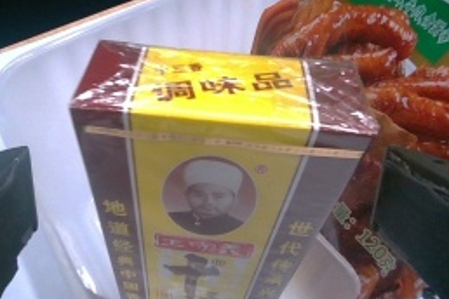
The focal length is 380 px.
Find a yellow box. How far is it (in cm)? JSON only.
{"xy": [225, 136], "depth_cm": 7.5}
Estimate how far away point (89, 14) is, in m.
1.22
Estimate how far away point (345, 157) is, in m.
0.07
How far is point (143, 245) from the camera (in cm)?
11.4
